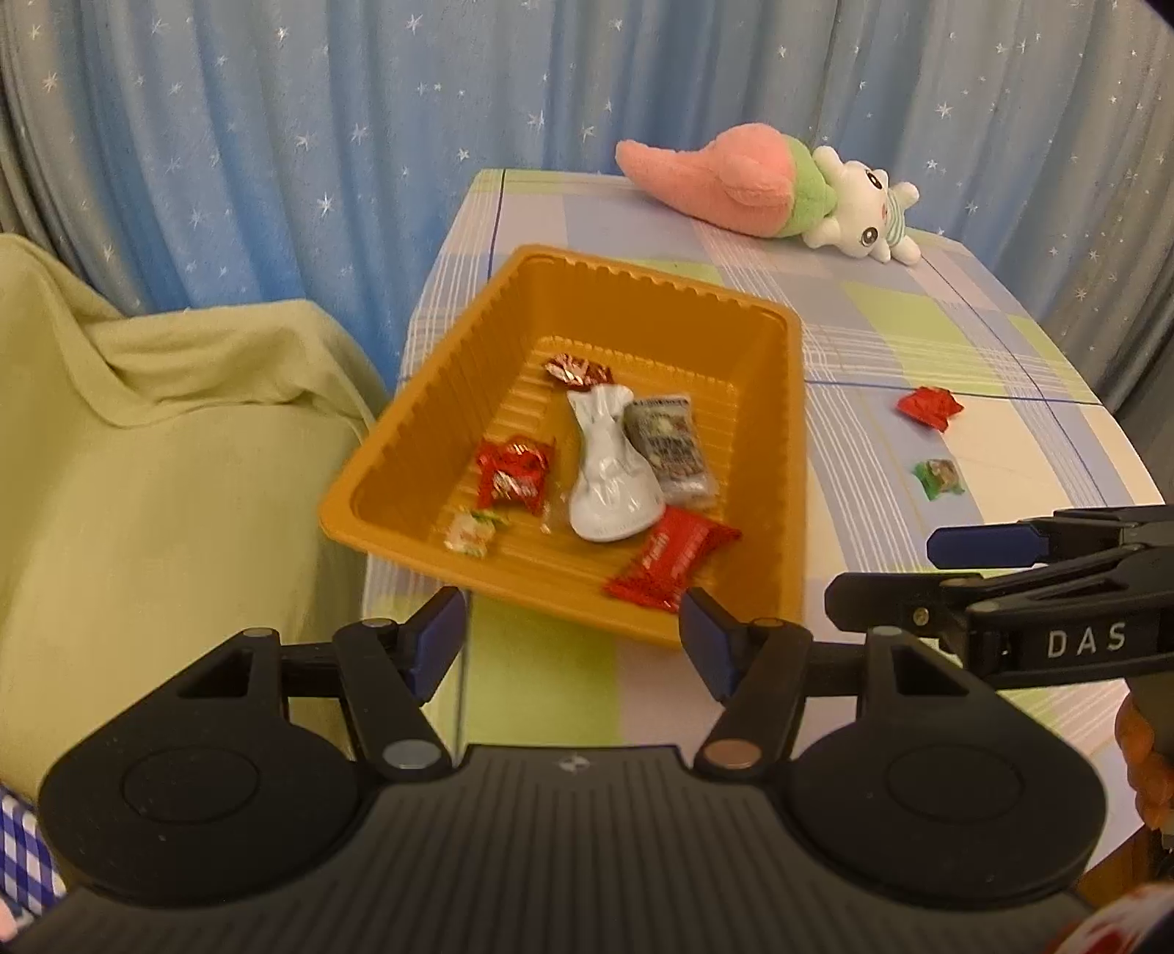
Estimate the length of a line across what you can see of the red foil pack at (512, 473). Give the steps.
Actual size ≈ 4.0 cm
Edges: (478, 470), (547, 477)
Size in pixels = √((547 − 478)² + (477 − 470)²) = 69 px
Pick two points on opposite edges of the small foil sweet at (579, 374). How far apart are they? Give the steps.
Actual size ≈ 4.9 cm
Edges: (544, 366), (613, 383)
Size in pixels = √((613 − 544)² + (383 − 366)²) = 71 px
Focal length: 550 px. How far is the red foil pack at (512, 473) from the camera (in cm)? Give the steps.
Depth = focal length × actual size ÷ size in pixels = 550 × 4.0 ÷ 69 = 31.9 cm
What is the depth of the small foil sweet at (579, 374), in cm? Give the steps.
Depth = focal length × actual size ÷ size in pixels = 550 × 4.9 ÷ 71 = 38.0 cm
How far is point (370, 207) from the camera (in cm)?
76.1
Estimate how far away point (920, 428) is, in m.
0.392
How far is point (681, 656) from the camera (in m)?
0.263
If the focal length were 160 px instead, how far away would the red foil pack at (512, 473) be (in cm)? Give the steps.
Depth = focal length × actual size ÷ size in pixels = 160 × 4.0 ÷ 69 = 9.3 cm
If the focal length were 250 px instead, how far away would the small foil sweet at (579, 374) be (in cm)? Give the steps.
Depth = focal length × actual size ÷ size in pixels = 250 × 4.9 ÷ 71 = 17.3 cm
